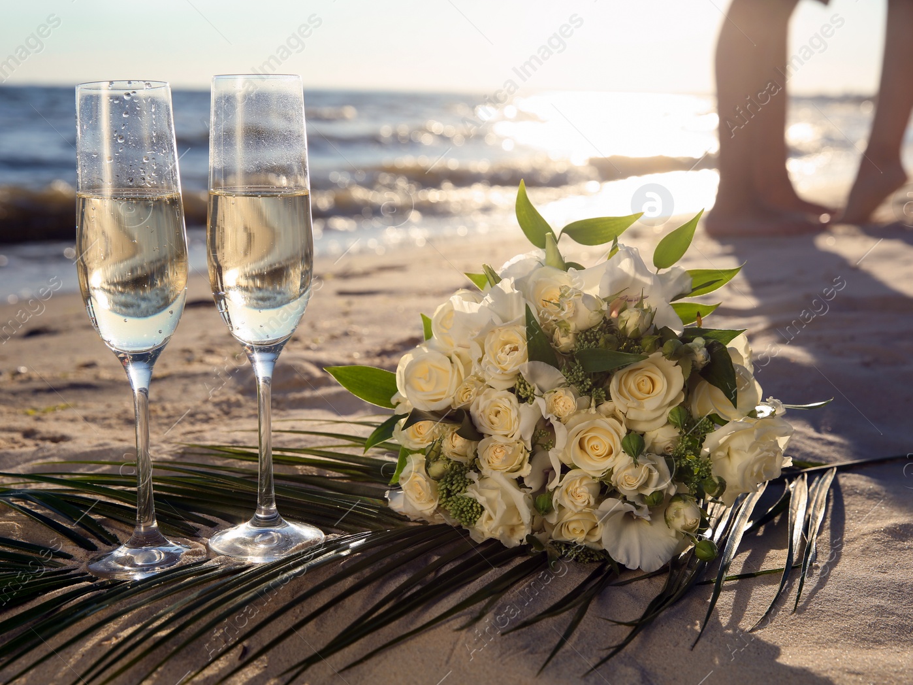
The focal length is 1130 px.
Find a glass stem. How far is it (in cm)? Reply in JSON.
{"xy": [144, 460], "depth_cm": 55.0}
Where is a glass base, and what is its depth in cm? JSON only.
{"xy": [266, 540], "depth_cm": 55.7}
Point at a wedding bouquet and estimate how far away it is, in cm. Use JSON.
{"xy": [580, 404], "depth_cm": 54.0}
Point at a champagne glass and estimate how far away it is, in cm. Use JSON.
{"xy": [130, 269], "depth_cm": 52.5}
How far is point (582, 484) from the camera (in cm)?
53.7
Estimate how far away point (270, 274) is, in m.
0.54
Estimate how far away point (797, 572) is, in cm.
57.3
